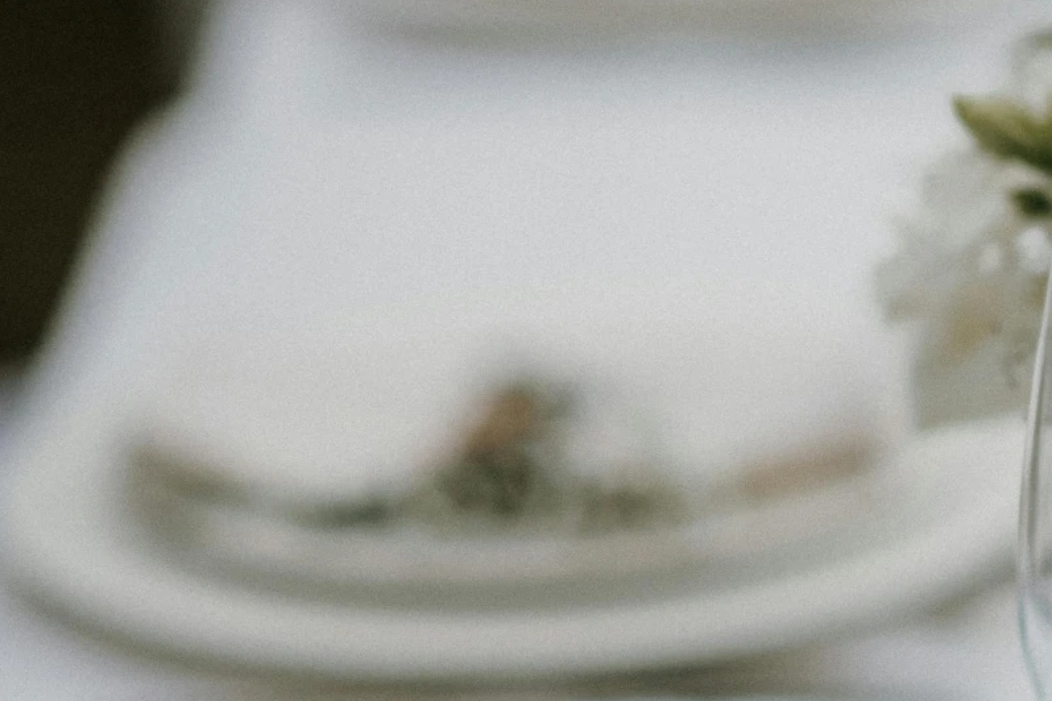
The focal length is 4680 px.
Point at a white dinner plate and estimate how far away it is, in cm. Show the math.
Location: (491, 643)
Endpoints: (7, 569), (1002, 569)
Size in the image = 1002 - 7 = 995 px
True size ≈ 27.2 cm
Depth = focal length × true size / size in the image = 4680 × 27.2 / 995 = 127.9 cm
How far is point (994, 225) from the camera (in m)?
1.103
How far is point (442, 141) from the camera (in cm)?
166.3
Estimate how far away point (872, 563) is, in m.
1.289
